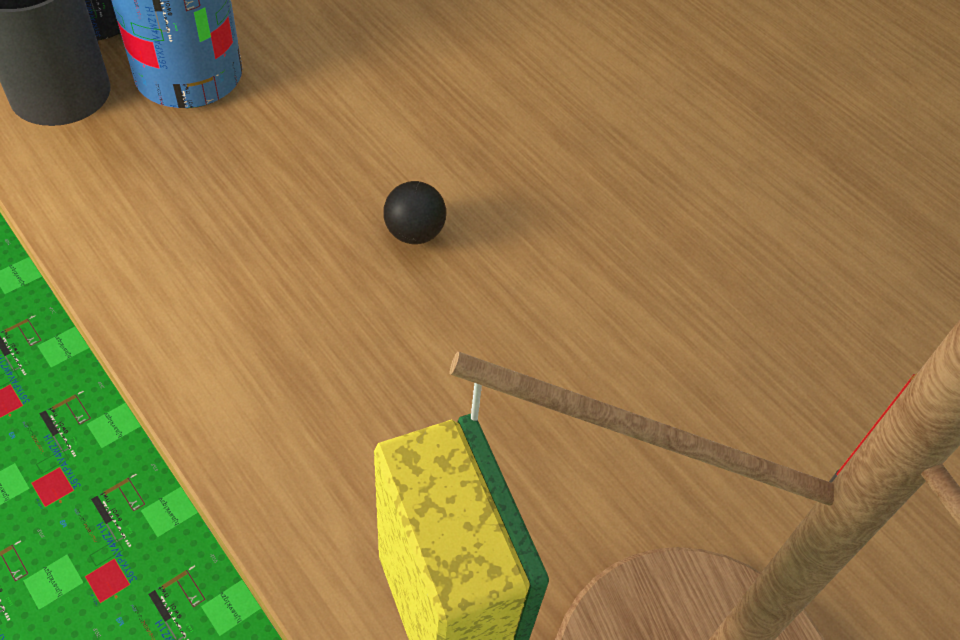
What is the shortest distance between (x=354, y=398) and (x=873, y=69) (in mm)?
521

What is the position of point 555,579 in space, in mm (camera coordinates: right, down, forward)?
(42, 145, 561)

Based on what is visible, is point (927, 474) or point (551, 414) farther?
point (551, 414)

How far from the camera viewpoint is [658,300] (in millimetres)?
678

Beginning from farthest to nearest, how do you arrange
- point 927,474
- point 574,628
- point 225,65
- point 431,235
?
point 225,65 → point 431,235 → point 574,628 → point 927,474

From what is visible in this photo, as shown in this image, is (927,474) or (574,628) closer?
(927,474)

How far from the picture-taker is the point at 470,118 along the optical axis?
768mm

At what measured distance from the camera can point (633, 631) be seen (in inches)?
20.95

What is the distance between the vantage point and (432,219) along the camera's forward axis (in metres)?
0.665

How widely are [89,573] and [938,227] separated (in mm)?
1240

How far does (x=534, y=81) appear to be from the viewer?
796 millimetres

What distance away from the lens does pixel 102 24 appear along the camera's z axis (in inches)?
30.54

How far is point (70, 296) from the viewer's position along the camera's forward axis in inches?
25.60

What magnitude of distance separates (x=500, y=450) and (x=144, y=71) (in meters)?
0.382

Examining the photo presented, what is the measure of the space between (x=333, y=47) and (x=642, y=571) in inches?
19.03

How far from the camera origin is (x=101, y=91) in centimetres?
74.4

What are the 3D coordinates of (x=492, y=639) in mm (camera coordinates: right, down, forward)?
(4, 104, 327)
